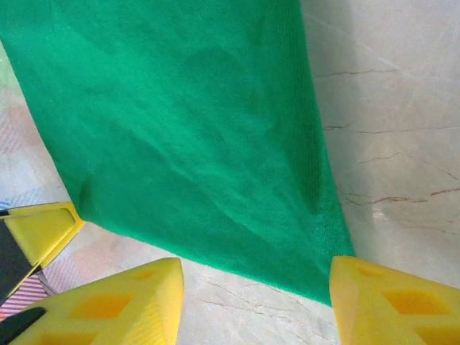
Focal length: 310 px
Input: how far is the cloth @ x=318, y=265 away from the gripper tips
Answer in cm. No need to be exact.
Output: About 4 centimetres.
